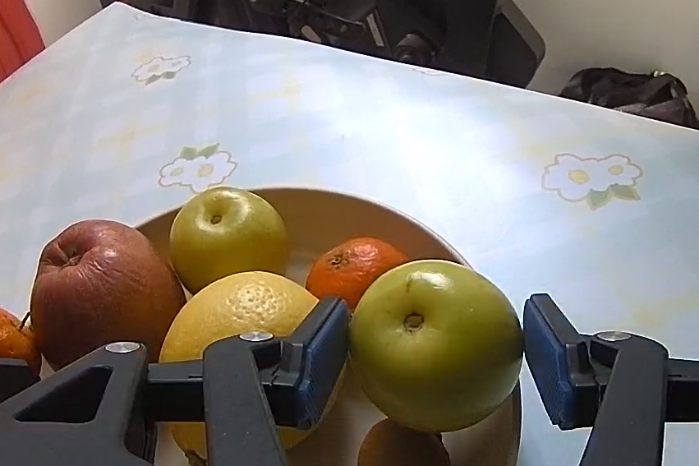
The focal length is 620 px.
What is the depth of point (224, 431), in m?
0.07
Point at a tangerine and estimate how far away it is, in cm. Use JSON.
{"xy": [342, 271], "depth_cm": 20.2}
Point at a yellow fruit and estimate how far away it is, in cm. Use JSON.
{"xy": [260, 301], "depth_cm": 17.0}
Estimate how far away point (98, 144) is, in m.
0.35
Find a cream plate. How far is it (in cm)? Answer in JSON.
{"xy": [320, 219], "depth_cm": 24.3}
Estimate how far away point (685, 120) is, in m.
0.88
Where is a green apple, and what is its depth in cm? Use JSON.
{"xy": [434, 334], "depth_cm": 12.6}
